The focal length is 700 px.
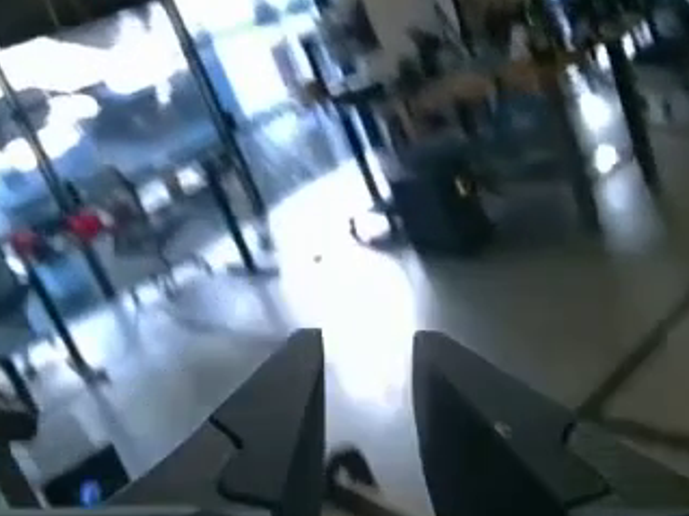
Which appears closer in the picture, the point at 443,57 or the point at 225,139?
the point at 443,57

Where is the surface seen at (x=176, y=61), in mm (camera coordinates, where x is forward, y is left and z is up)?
(4162, 1016, 1181)

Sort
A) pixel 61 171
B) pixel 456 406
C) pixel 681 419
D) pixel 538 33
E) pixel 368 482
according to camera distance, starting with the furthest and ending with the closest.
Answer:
1. pixel 61 171
2. pixel 538 33
3. pixel 681 419
4. pixel 368 482
5. pixel 456 406

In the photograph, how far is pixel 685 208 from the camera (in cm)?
282.5

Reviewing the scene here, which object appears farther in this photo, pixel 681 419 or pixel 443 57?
pixel 443 57

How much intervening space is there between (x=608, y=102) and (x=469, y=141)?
34.88 inches

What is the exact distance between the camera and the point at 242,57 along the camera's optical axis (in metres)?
4.233

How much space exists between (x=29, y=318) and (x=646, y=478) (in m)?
4.098

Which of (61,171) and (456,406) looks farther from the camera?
(61,171)

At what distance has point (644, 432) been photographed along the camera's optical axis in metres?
1.774

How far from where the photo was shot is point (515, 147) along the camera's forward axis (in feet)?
9.813

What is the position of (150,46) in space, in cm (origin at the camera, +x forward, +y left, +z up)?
(411.0, 116.0, 125.9)

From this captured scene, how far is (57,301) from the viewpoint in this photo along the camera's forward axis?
3.931 metres

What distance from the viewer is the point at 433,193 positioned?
3163mm

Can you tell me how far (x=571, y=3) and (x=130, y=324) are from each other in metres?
2.759

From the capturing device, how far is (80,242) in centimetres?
392.2

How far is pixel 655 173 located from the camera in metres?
3.241

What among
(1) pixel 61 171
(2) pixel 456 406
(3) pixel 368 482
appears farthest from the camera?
(1) pixel 61 171

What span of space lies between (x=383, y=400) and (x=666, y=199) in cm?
153.2

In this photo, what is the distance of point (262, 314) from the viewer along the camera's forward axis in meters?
3.348

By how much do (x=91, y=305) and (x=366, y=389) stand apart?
2.205 metres

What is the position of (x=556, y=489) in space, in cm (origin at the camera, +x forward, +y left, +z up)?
(6.2, -1.8, -2.0)

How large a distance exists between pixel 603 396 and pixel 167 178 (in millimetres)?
2951
